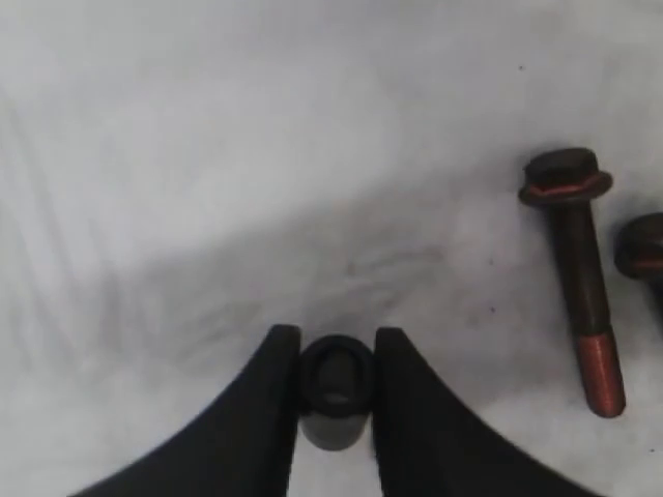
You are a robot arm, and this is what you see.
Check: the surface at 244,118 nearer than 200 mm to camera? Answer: yes
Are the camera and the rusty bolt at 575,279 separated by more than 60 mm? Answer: yes
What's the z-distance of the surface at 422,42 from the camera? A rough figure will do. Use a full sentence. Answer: From the lens, the surface at 422,42 is about 122 mm away.
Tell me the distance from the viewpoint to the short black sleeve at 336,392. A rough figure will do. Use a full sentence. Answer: From the viewpoint of this photo, the short black sleeve at 336,392 is 95 mm away.
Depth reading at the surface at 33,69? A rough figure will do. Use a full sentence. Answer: From the viewpoint of this photo, the surface at 33,69 is 117 mm away.
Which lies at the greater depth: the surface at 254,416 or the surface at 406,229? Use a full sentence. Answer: Checking the surface at 254,416 against the surface at 406,229, the farther from the camera turns out to be the surface at 406,229.
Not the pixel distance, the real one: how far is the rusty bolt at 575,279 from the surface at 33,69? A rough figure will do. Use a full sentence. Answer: Between the rusty bolt at 575,279 and the surface at 33,69, the distance is 136 mm.
